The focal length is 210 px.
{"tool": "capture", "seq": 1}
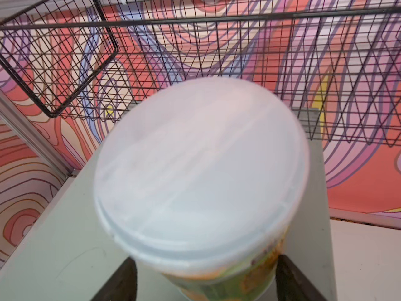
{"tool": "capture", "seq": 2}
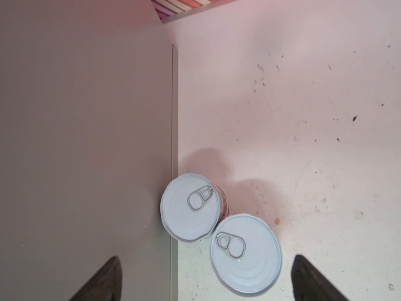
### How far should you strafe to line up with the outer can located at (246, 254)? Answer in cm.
Right: 4.8 cm

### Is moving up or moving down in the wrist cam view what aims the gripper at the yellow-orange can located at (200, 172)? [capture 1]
Up

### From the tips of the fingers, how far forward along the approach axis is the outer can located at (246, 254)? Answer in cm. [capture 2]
8.7 cm

